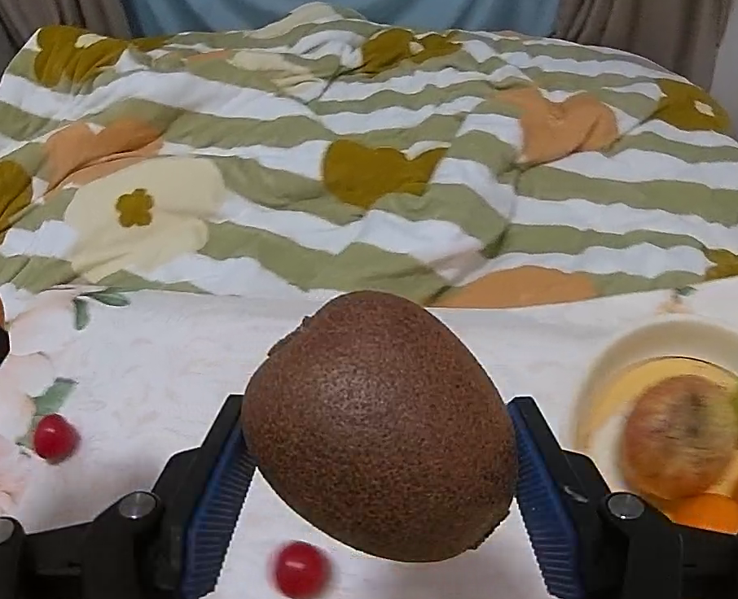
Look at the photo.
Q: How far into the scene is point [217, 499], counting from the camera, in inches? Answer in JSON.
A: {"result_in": 3.4}
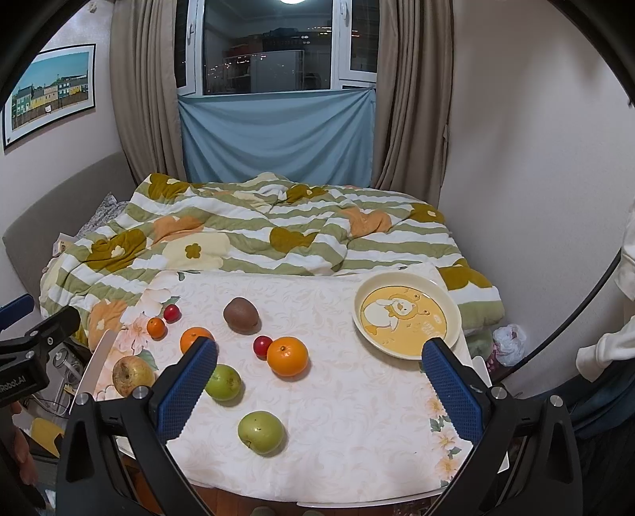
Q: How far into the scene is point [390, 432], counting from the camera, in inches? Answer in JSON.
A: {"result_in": 10.4}
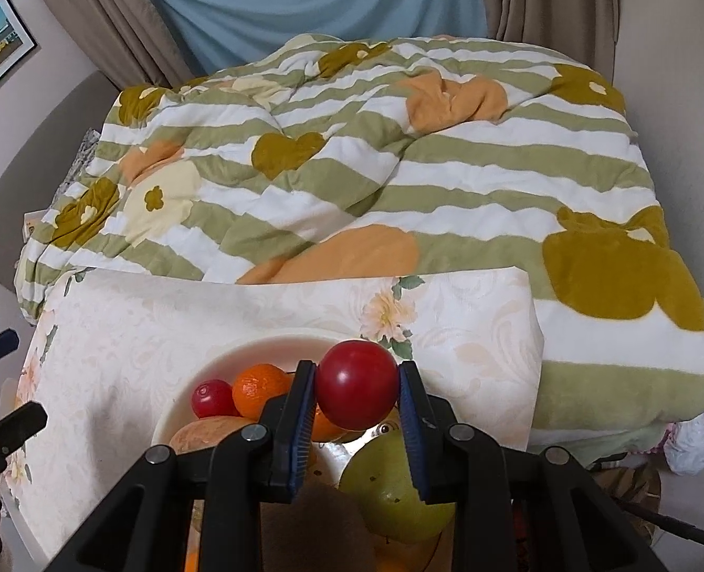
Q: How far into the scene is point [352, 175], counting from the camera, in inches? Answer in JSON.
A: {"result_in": 19.1}
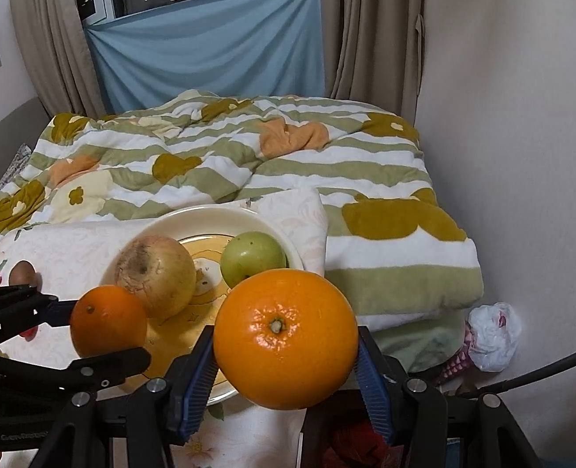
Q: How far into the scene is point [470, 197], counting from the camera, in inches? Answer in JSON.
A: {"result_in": 27.0}
